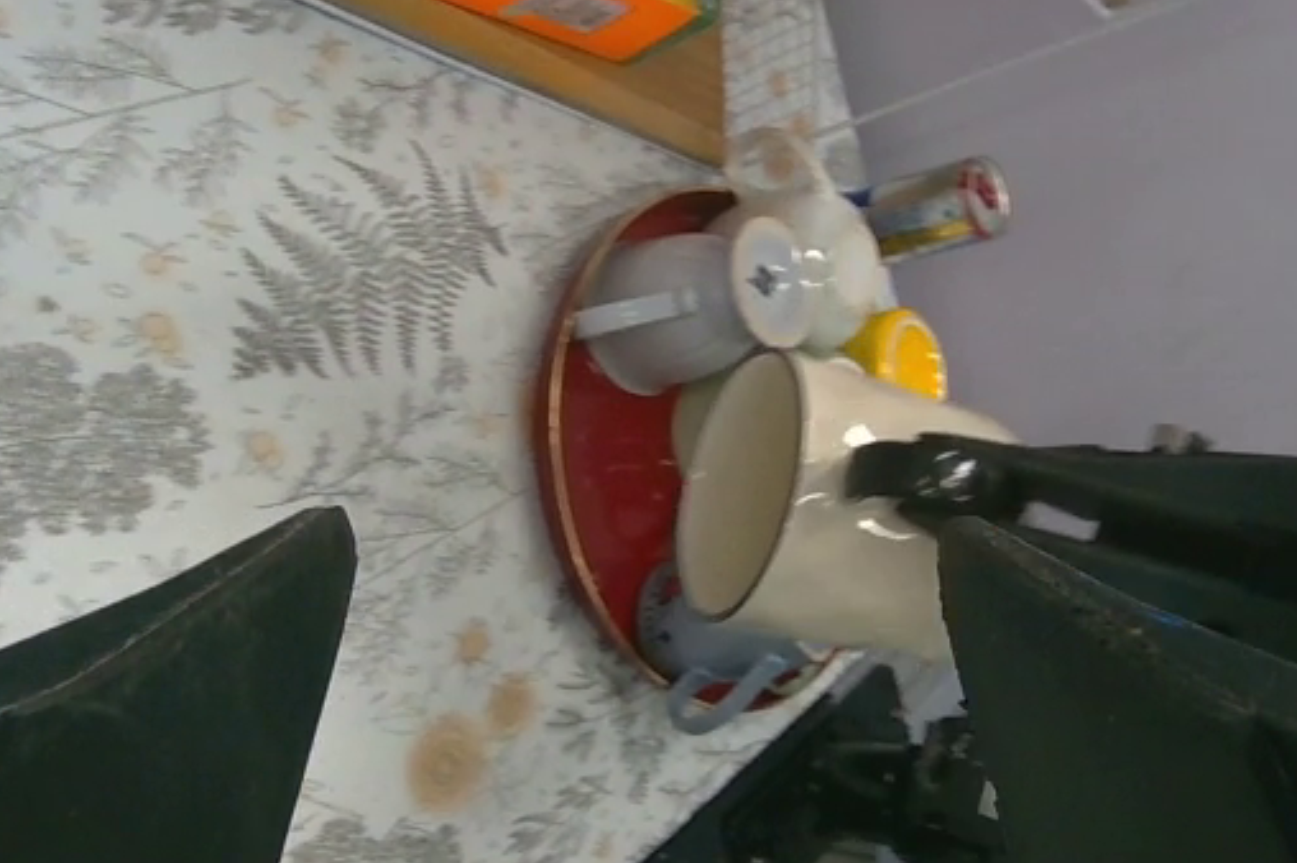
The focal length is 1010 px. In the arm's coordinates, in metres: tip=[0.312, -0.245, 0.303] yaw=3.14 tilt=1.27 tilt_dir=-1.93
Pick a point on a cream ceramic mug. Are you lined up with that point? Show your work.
Cream ceramic mug: pixel (813, 519)
Going straight down, the gripper lands at: (28, 590)
Offset right in the image ≈ 0.119 m
Offset up in the image ≈ 0.016 m
Image right, in the arm's axes = (cos(yaw), sin(yaw)) = (cos(3.14), sin(3.14)) = (-1.000, 0.002)
Image up, in the arm's axes = (-sin(yaw), cos(yaw)) = (-0.002, -1.000)
Move = offset right · image right + offset up · image up = 0.119 · (-1.000, 0.002) + 0.016 · (-0.002, -1.000) = (-0.119, -0.016) m
Goal = tip + move = (0.312, -0.245) + (-0.119, -0.016) = (0.193, -0.261) m
Distance to move = √((-0.119)² + (-0.016)²) = 0.120 m
Lined up (within 0.02 m)? 0.120 ≥ 0.02, so no
